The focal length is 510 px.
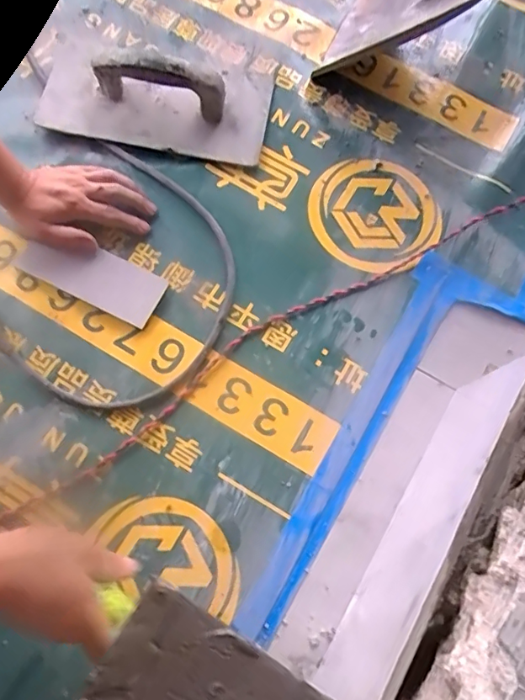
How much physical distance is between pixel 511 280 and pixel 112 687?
59.0 centimetres

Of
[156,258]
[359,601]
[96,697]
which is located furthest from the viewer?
[156,258]

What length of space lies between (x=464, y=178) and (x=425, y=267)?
140 millimetres

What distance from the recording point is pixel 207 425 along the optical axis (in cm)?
56.3

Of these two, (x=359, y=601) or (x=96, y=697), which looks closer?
(x=96, y=697)

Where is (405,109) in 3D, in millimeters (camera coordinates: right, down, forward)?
(192, -323, 686)

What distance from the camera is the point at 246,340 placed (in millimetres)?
595

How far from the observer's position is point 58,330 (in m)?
0.590

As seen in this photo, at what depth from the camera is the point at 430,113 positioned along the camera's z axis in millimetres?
696

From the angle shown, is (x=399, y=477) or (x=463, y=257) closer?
(x=399, y=477)

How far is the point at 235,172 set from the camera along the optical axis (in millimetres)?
653

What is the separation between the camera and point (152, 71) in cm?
61.0

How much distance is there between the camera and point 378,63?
2.324 feet

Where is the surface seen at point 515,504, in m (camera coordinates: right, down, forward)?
(0.179, 0.109, 0.361)

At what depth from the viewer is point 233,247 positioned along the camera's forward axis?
2.036 ft

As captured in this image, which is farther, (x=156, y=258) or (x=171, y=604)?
(x=156, y=258)

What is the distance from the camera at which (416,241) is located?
63.9 cm

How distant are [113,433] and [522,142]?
62.9 centimetres

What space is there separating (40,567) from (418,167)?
2.026ft

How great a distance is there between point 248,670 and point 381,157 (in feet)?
1.942

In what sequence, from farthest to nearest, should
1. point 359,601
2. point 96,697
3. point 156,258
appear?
point 156,258, point 359,601, point 96,697

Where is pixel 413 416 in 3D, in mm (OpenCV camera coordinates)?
(174, 77, 587)

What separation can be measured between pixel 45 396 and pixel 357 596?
0.394m
